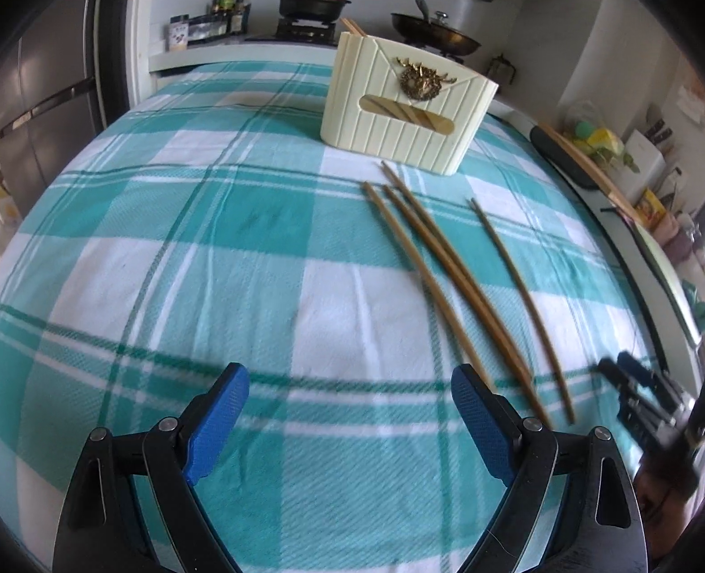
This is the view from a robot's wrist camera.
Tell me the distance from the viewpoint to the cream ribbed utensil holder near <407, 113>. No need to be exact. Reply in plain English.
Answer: The camera's distance to the cream ribbed utensil holder near <407, 113> comes out to 9 inches.
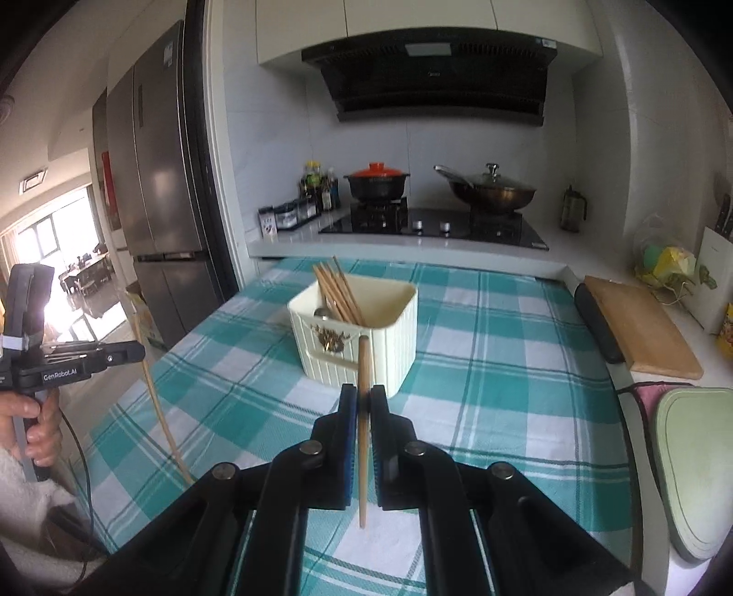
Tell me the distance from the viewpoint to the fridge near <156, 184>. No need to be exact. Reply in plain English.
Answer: The camera's distance to the fridge near <156, 184> comes out to 34 inches.
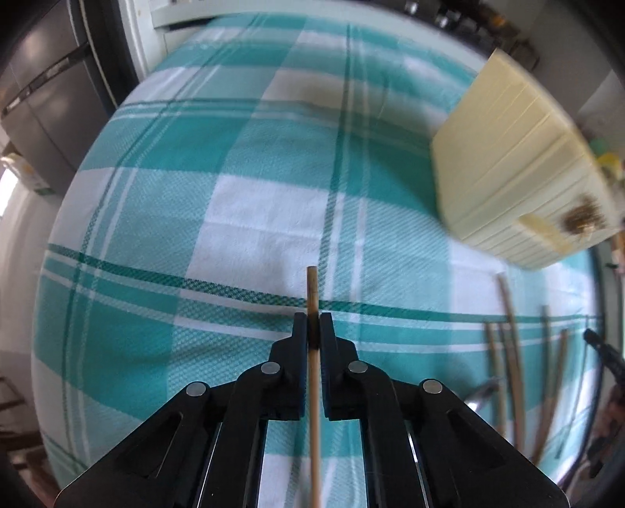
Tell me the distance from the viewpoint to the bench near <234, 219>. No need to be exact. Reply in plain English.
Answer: The camera's distance to the bench near <234, 219> comes out to 6 inches.
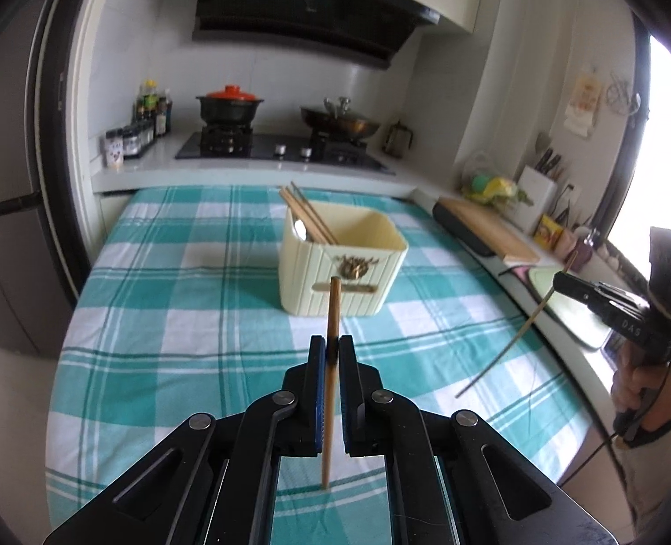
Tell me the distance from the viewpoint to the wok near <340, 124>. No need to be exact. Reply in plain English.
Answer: The camera's distance to the wok near <340, 124> comes out to 33 inches.
